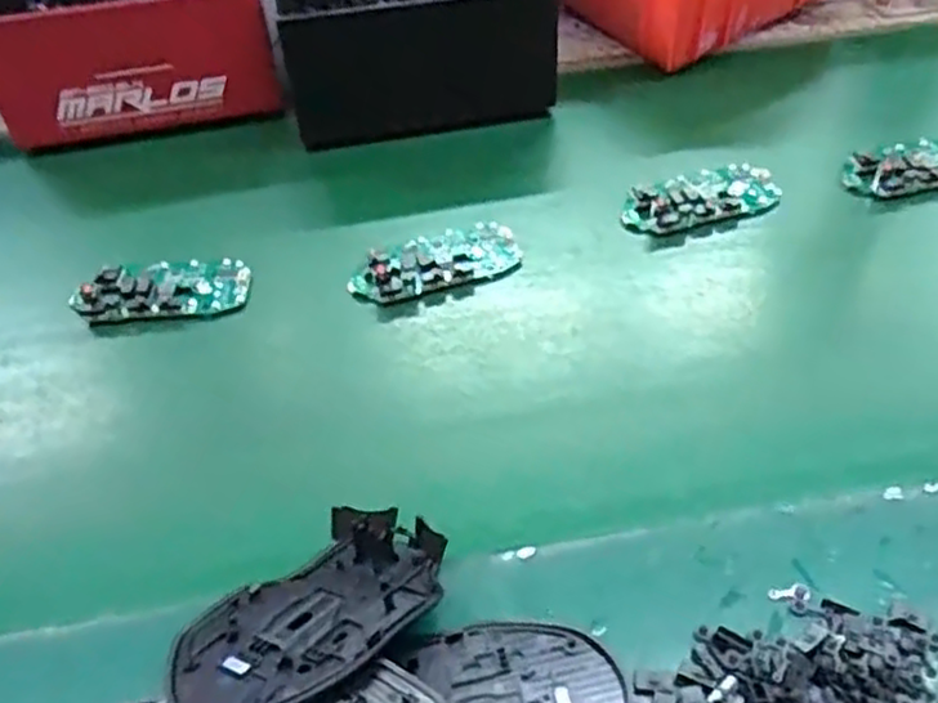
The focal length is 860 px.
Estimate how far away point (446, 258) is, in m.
0.489
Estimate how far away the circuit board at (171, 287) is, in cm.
49.1
